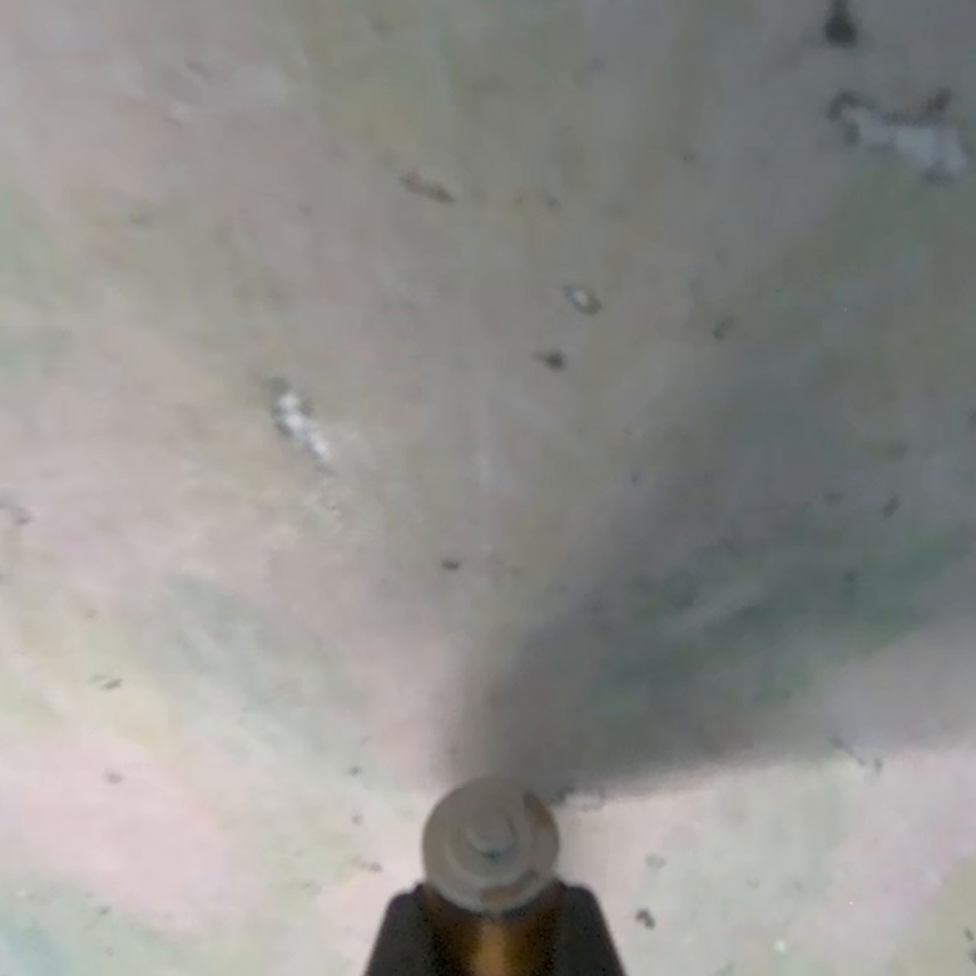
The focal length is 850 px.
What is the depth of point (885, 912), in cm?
10.8
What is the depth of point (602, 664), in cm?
9.5
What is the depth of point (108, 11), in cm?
7.0
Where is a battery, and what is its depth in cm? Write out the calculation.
Location: (490, 846)
Edges: (437, 959), (550, 959)
Size in pixels = 550 - 437 = 113 px
Actual size ~ 1.1 cm
Distance from the camera = focal length * actual size / size in pixels = 850 * 1.1 / 113 = 8.3 cm
